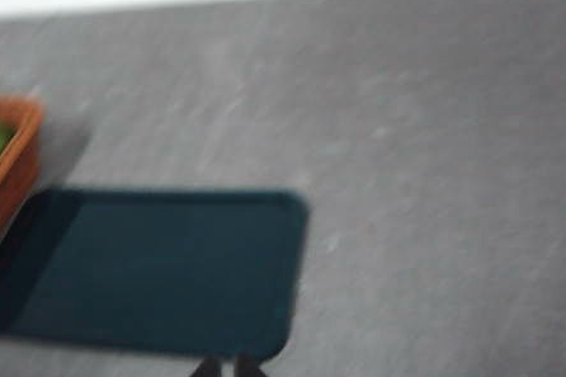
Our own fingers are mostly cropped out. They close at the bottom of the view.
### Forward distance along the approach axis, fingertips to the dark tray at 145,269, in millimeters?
approx. 318 mm

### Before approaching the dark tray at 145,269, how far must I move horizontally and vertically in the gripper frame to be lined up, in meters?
left: 0.065 m / down: 0.121 m

